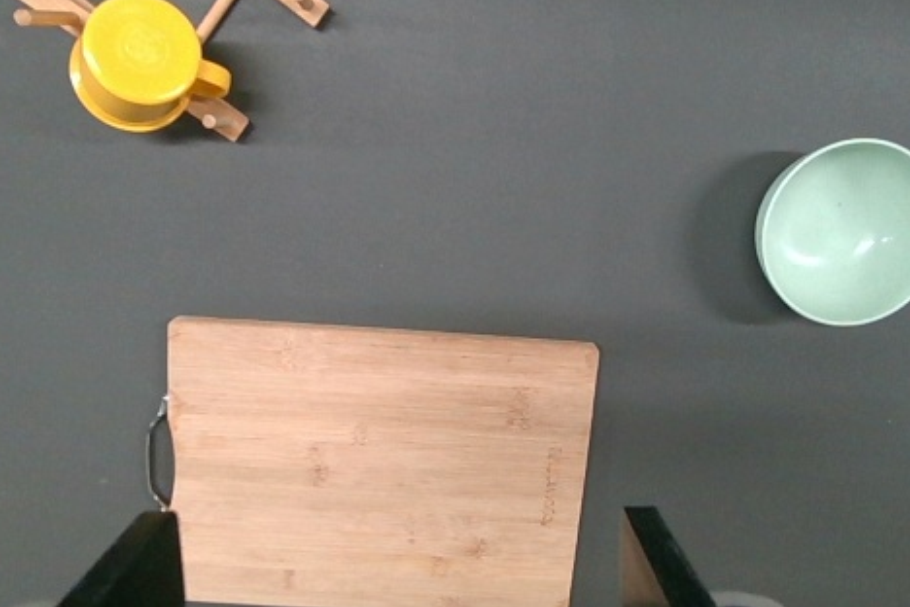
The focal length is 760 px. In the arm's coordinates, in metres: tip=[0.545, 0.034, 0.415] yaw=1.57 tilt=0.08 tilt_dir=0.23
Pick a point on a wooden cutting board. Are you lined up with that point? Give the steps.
Wooden cutting board: pixel (380, 465)
Where the gripper would land: (427, 262)
Gap right in the picture ≈ -0.042 m
Gap up in the picture ≈ -0.161 m
Picture right, in the arm's axes = (cos(yaw), sin(yaw)) = (cos(1.57), sin(1.57)) = (0.001, 1.000)
Picture up, in the arm's axes = (-sin(yaw), cos(yaw)) = (-1.000, 0.001)
Move = gap right * picture right + gap up * picture up = -0.042 * (0.001, 1.000) + (-0.161) * (-1.000, 0.001) = (0.161, -0.042) m
New position = tip + move = (0.545, 0.034) + (0.161, -0.042) = (0.706, -0.008) m
Length of the move = sqrt(0.161^2 + (-0.042)^2) = 0.166 m
Lined up (within 0.02 m)? 0.166 >= 0.02, so no
